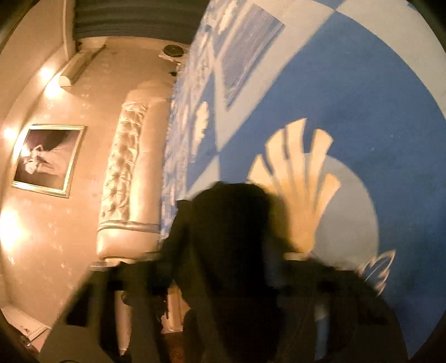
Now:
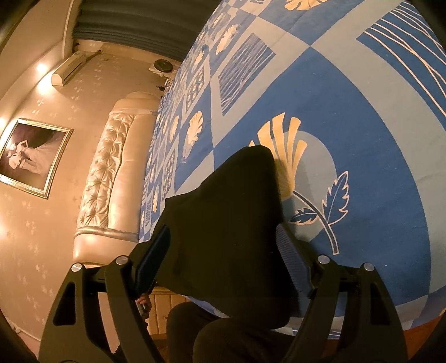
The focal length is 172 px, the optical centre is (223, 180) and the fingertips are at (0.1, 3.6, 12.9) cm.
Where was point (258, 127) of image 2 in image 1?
[267, 135]
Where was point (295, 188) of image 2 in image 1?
[314, 248]
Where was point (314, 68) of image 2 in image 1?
[347, 45]
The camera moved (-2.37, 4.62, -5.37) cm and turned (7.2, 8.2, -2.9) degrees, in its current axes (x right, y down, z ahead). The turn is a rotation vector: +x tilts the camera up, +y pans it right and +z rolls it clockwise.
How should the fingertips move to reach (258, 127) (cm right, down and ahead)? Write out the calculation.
Match in image 1: (267, 135)
Lens distortion: small
Without the rotation = (267, 135) rotated by (-7.2, -8.2, 2.9) degrees = (242, 160)
Disparity in y = 160 − 127 = 33 px
Pixels from centre = 160 − 180 = -20 px
Depth = (focal length × move down − pixels from centre × move ahead) / disparity = (172 × 4.62 − (-20) × (-5.37)) / 33 = (794.64 − 107.4) / 33 = 687.24 / 33 = 20.8 cm
Right of the camera ≈ 4.4 cm
Down from the camera ≈ -6.7 cm
From the fingertips = (right, down, depth) − fingertips = (4.4, -6.7, 20.8) − (0.1, 3.6, 12.9) = (4.3, -10.3, 7.9) cm
Between the fingers? no
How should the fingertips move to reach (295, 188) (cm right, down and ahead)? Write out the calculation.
Match in image 1: (314, 248)
Lens distortion: too large to triangulate
Estimated depth ≈ 14.0 cm
Right of the camera ≈ 6.2 cm
Down from the camera ≈ 0.7 cm
From the fingertips = (right, down, depth) − fingertips = (6.2, 0.7, 14.0) − (0.1, 3.6, 12.9) = (6.1, -2.9, 1.1) cm
Between the fingers? no
